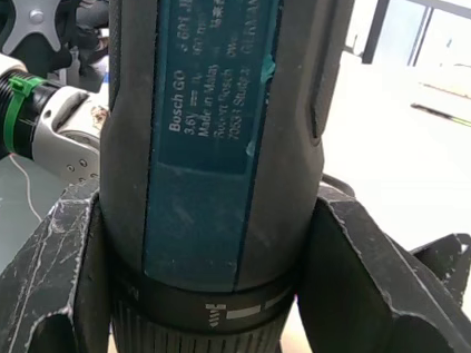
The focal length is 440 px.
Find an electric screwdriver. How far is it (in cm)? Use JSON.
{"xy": [231, 5], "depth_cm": 5.7}
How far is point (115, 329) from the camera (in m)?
0.088
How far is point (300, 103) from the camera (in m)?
0.061
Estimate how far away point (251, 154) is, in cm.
6.2
